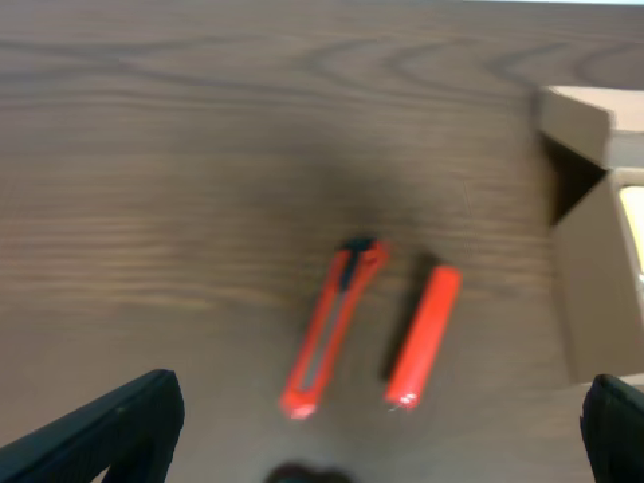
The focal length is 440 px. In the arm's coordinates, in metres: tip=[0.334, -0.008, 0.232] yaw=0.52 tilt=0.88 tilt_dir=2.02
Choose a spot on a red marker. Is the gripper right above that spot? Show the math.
Red marker: at (408, 381)
Spot straight below the gripper: (350, 426)
Error right in the image ≈ 0.038 m
Error up in the image ≈ 0.028 m
Image right, in the arm's axes = (cos(yaw), sin(yaw)) = (cos(0.52), sin(0.52)) = (0.868, 0.497)
Image up, in the arm's axes = (-sin(yaw), cos(yaw)) = (-0.497, 0.868)
Move = error right × image right + error up × image up = 0.038 × (0.868, 0.497) + 0.028 × (-0.497, 0.868) = (0.019, 0.043) m
New position = tip + move = (0.334, -0.008) + (0.019, 0.043) = (0.353, 0.035) m
Distance to move = √(0.019² + 0.043²) = 0.047 m
Lined up (within 0.02 m)? 0.047 ≥ 0.02, so no
